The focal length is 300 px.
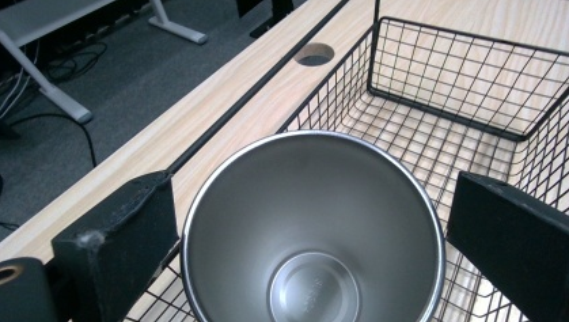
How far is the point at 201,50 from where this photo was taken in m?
1.649

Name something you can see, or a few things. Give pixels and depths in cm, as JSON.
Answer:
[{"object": "cup", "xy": [313, 230], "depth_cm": 13.5}]

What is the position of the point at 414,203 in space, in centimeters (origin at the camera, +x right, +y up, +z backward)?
(4.7, -1.5, -10.5)

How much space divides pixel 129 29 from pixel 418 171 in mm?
2191

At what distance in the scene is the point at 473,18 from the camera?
14.53 inches

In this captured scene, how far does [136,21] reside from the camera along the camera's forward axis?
1973 mm

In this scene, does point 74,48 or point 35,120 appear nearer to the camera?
point 35,120

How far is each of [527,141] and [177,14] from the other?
7.118ft

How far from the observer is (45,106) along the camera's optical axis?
4.896 ft

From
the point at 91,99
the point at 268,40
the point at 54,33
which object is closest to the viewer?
the point at 268,40

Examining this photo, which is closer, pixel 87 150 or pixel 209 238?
pixel 209 238

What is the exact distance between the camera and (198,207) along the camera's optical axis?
0.106 m

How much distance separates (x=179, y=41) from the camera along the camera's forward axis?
174.3 cm

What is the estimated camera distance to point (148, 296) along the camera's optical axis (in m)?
0.204

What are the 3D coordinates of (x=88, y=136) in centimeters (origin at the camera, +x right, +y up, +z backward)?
(-88.1, 11.0, -132.2)

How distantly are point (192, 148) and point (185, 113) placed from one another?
8.43 inches

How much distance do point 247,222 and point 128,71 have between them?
179.2 cm

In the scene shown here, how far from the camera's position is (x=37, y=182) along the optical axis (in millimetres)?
1185
